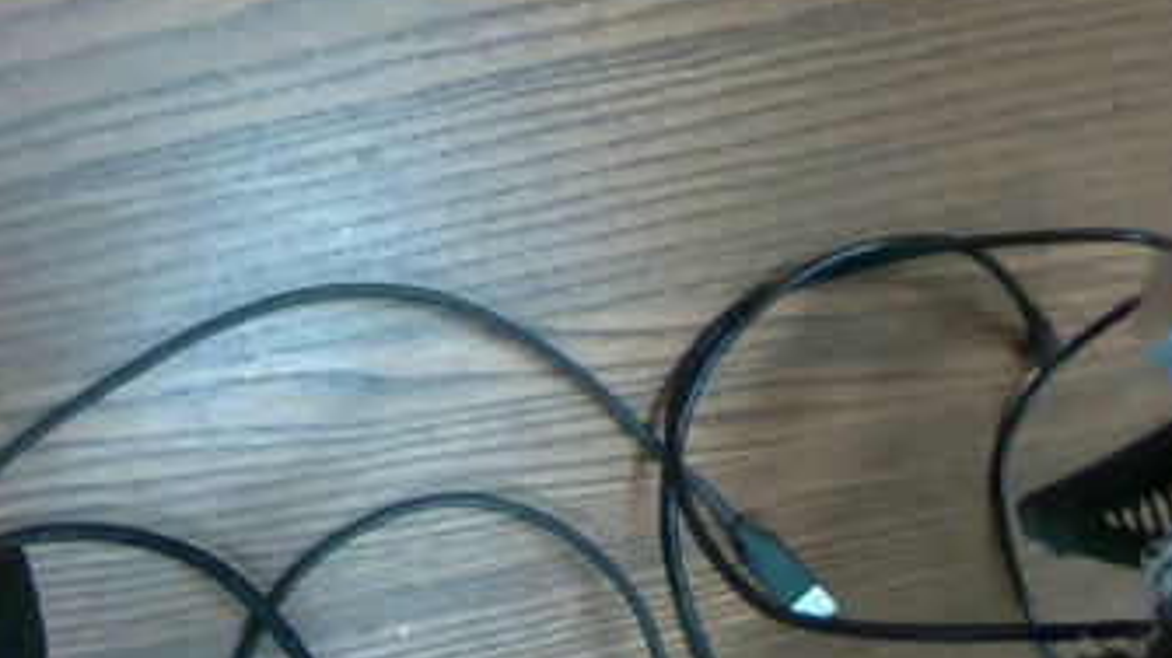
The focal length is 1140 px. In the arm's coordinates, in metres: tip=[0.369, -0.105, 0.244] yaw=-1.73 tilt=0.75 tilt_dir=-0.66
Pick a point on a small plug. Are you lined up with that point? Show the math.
Small plug: at (774, 568)
Where the gripper would land if lowered straight down: (240, 482)
Offset right in the picture ≈ 0.172 m
Offset up in the picture ≈ -0.029 m
Picture right, in the arm's axes = (cos(yaw), sin(yaw)) = (cos(-1.73), sin(-1.73)) = (-0.159, -0.987)
Picture up, in the arm's axes = (-sin(yaw), cos(yaw)) = (0.987, -0.159)
Move = offset right · picture right + offset up · picture up = 0.172 · (-0.159, -0.987) + (-0.029) · (0.987, -0.159) = (-0.056, -0.165) m
New position = tip + move = (0.369, -0.105) + (-0.056, -0.165) = (0.313, -0.270) m
Length of the move = √((-0.056)² + (-0.165)²) = 0.174 m
Lined up (within 0.02 m)? 0.174 ≥ 0.02, so no
